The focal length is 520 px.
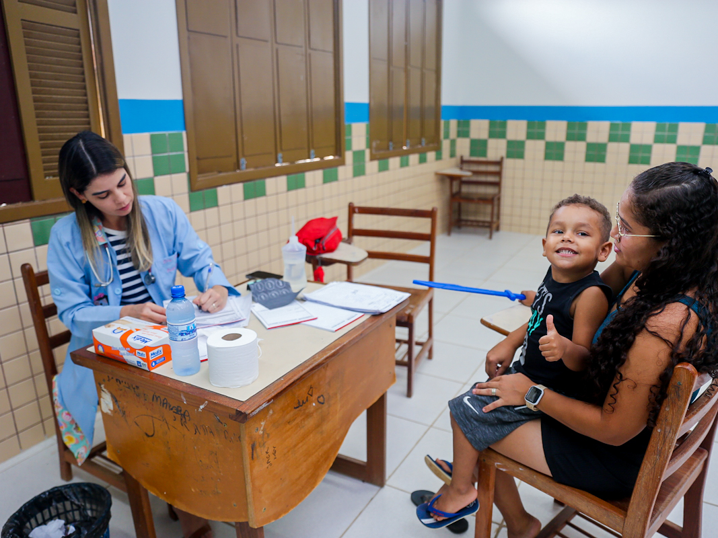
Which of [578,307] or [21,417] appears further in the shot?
[21,417]

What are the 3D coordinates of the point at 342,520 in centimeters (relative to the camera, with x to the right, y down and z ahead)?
(-6, 89, 183)

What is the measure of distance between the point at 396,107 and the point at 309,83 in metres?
1.35

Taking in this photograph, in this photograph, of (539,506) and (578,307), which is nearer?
(578,307)

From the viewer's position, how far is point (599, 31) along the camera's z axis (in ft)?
17.1

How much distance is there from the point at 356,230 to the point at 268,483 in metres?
1.88

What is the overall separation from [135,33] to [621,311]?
2368 millimetres

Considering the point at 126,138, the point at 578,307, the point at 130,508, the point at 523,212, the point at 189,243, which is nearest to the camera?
the point at 578,307

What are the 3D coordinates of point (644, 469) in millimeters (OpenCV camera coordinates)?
(609, 428, 1094)

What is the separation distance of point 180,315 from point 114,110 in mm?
1517

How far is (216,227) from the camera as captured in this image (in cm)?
296

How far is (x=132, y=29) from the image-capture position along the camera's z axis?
7.84ft

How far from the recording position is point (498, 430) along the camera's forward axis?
134cm

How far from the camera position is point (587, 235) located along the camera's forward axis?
1.30 m

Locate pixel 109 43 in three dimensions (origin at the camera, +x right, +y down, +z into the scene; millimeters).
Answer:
(-1090, -986, 2281)

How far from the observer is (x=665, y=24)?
4956 mm

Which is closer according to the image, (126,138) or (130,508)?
(130,508)

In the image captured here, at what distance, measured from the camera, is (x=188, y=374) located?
1308 millimetres

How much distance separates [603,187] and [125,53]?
4975 millimetres

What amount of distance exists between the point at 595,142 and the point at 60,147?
5134 mm

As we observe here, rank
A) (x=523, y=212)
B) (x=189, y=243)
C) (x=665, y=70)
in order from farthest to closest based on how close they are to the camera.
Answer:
(x=523, y=212), (x=665, y=70), (x=189, y=243)

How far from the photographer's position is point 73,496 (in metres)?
1.71

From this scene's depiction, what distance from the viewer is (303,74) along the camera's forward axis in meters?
3.51
